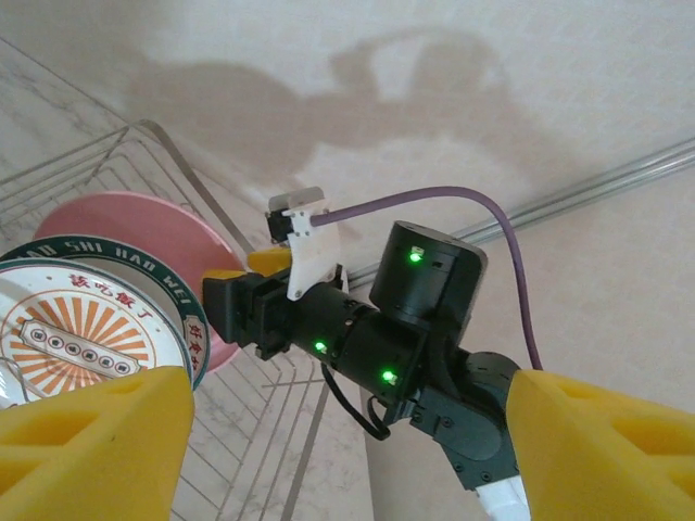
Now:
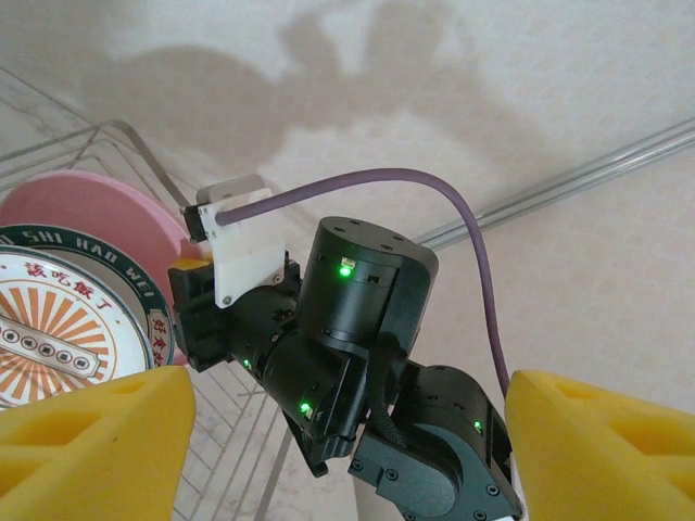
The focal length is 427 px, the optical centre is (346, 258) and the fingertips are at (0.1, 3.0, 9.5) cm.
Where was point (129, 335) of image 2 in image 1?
[168, 342]
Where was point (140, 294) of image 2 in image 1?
[177, 301]
